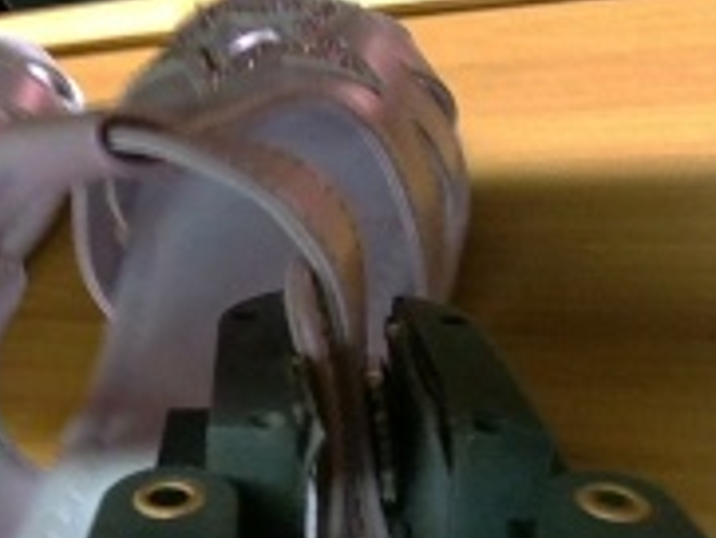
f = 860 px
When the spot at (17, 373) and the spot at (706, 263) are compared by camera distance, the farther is the spot at (17, 373).
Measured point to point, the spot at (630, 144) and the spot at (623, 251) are 2.9 cm apart.
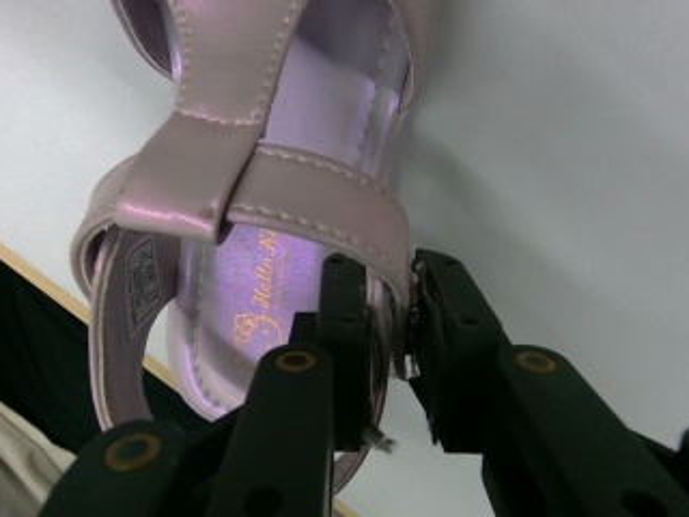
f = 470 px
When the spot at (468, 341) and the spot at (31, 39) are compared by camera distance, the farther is the spot at (31, 39).
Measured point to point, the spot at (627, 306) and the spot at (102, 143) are 15.8 cm apart.
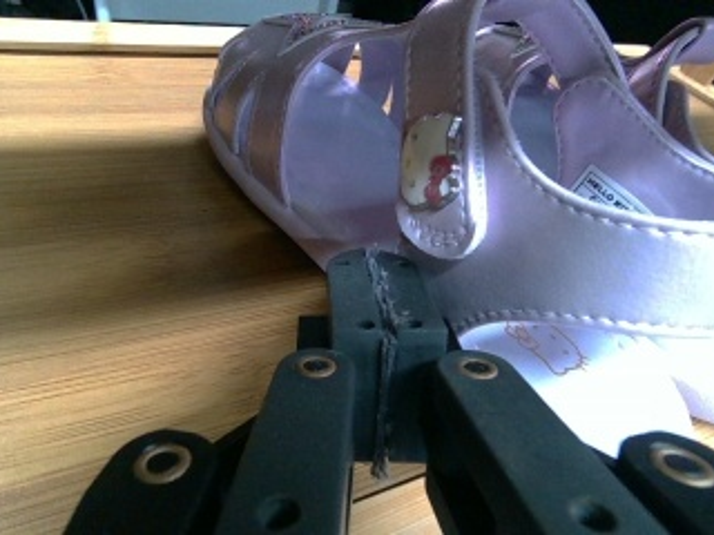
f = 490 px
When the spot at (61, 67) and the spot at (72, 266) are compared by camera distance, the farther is the spot at (61, 67).
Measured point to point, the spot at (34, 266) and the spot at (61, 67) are 9.9 cm apart.
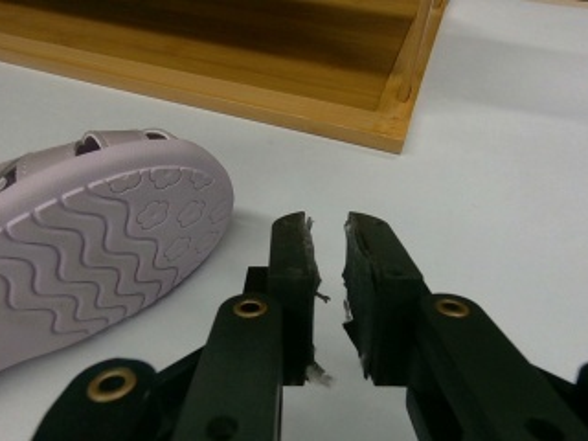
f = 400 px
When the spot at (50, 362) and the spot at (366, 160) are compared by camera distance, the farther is the spot at (366, 160).
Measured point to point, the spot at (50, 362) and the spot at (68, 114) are 15.5 cm apart.
